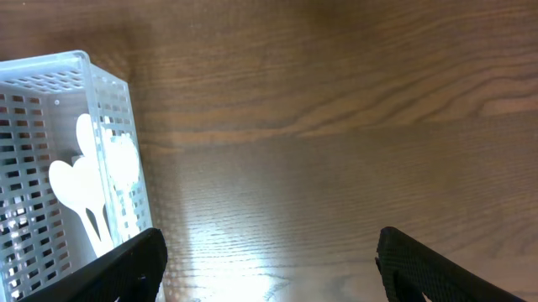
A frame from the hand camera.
> How far is the white bin at pixel (56, 87) from the fingertips, broken down into sideways, up-down and forward-back?
9.5 in left, 0.3 in up, 9.3 in forward
> Give me the side offset to the white spoon at pixel (65, 185), measured from the fingertips.
9.4 in left
> Please estimate how far the white spoon at pixel (65, 185) lies ahead of the gripper tips along its pointing axis.
About 7.8 in
